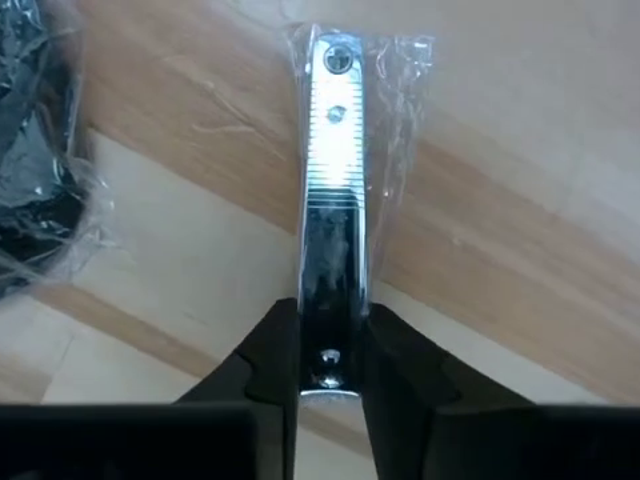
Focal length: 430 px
Going straight from the wooden desk at [554, 200] to the spot at pixel [598, 310] covers 3.1cm.
Going straight from the spot at pixel [442, 23] to the spot at pixel [36, 198] covers 9.7cm.
Going straight from the spot at pixel [486, 170] to the spot at pixel [371, 182] covers 2.8cm.
Going straight from the spot at pixel [155, 303] to the spot at pixel [439, 190] covers 7.2cm.
The wooden desk at [554, 200] sits 10.9cm from the camera.
The z-distance from the camera to the spot at pixel [486, 170] is 10.6cm.
The distance between the lens and the spot at pixel [155, 303] is 9.9cm.
The spot at pixel [371, 182] is at a depth of 10.2cm.
